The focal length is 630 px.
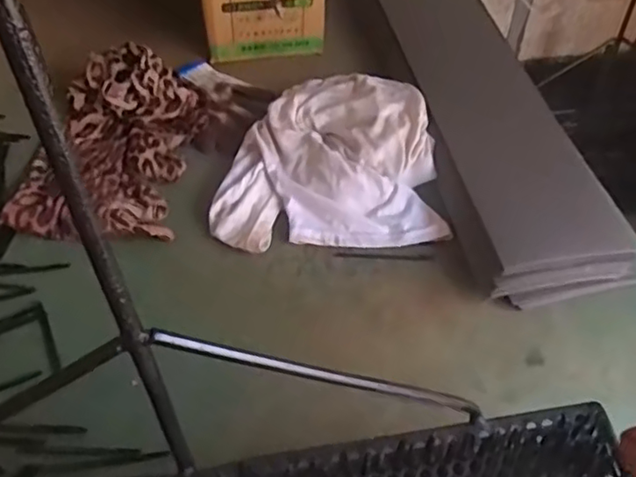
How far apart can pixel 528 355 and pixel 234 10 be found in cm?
55.7

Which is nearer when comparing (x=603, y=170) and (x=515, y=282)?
(x=515, y=282)

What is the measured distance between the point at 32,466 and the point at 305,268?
0.30m

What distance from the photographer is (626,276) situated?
628mm

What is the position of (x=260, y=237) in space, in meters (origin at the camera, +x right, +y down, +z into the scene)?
(-0.059, -0.001, 0.653)

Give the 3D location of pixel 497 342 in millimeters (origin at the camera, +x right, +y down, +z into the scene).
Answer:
(172, 99, 594)

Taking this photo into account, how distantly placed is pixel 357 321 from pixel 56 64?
0.64 m

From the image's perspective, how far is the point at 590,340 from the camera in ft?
1.98

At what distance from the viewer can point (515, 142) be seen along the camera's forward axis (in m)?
0.78

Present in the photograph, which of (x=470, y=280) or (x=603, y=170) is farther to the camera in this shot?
(x=603, y=170)

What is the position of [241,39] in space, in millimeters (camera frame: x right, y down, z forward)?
(-102, -268, 846)

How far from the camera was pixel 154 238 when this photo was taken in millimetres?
660

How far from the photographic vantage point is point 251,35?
846 millimetres

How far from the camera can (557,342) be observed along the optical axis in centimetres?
59.3

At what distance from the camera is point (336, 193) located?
0.68 meters

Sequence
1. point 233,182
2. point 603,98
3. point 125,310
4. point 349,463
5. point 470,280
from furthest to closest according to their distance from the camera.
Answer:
point 603,98, point 233,182, point 470,280, point 349,463, point 125,310

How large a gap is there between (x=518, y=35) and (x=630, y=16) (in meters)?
0.23

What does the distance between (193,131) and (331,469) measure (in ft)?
1.54

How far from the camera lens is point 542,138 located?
0.77m

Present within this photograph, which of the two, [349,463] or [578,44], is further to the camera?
[578,44]

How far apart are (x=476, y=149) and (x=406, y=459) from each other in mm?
463

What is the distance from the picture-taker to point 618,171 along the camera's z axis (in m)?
1.34

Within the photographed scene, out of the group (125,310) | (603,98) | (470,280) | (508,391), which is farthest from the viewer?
(603,98)
